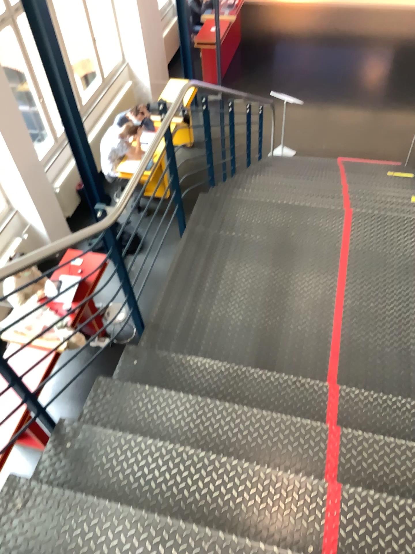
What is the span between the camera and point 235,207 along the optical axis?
3.51m

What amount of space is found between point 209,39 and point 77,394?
3167 mm

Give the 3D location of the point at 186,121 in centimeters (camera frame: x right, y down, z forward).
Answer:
(-15, -112, 346)

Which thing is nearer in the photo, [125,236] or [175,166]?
[125,236]

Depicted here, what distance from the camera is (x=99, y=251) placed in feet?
7.50

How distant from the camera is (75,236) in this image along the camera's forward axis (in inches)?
70.5

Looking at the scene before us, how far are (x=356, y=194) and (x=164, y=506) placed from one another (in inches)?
124

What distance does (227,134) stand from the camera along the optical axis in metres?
4.30

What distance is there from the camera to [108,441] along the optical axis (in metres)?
1.89

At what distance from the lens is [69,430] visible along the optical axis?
6.37 feet

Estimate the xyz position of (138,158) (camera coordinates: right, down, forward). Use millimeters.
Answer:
(-341, -566, 2314)

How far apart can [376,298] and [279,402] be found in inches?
39.9

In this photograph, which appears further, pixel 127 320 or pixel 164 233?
pixel 164 233

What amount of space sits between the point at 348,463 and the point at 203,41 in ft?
11.4

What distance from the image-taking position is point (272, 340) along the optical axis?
271 centimetres

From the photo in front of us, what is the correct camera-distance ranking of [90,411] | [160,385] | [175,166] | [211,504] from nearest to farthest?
1. [211,504]
2. [90,411]
3. [160,385]
4. [175,166]

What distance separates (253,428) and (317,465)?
1.02 ft

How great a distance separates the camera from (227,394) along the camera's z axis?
2.31 meters

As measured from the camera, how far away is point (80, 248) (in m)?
2.16

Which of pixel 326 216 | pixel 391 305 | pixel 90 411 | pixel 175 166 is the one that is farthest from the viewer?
pixel 326 216

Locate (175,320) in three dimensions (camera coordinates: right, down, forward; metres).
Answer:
(-0.19, 0.30, 2.84)

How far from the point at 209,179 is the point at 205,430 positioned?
2.42 meters

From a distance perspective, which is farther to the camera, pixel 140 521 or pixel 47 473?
pixel 47 473
